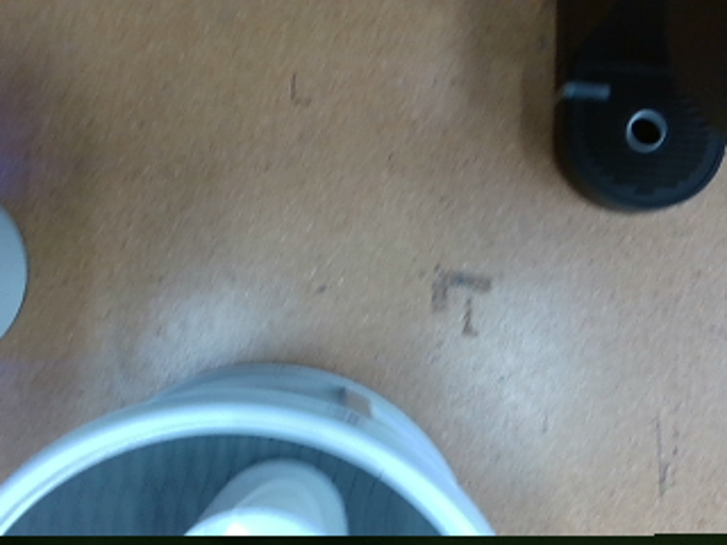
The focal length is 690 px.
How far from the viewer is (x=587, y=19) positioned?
0.464m

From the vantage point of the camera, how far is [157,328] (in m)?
0.515

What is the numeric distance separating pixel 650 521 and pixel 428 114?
34.5 centimetres

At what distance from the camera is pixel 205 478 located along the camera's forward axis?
13.21 inches

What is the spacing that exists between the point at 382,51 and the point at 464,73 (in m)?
0.065

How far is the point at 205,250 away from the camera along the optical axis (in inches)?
20.45

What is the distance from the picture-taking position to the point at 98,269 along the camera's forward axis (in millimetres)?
516

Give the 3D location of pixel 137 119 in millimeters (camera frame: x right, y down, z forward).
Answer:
(-178, -114, 523)

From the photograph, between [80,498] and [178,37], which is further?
[178,37]

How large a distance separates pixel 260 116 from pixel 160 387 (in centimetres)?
21.4

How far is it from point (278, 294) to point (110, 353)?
12.9cm

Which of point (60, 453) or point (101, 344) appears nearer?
point (60, 453)

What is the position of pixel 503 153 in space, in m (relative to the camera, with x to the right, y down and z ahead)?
(0.098, -0.090, 0.530)

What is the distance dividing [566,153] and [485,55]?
0.100 metres

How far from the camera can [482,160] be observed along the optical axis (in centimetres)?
52.9

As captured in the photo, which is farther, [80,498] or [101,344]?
[101,344]

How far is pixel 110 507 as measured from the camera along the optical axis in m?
0.335

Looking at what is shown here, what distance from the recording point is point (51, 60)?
0.524 meters

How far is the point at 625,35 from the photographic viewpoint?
45.9 cm

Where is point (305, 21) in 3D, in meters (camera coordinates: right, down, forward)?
(-0.053, -0.190, 0.531)

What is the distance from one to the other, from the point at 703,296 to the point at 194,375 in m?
0.385
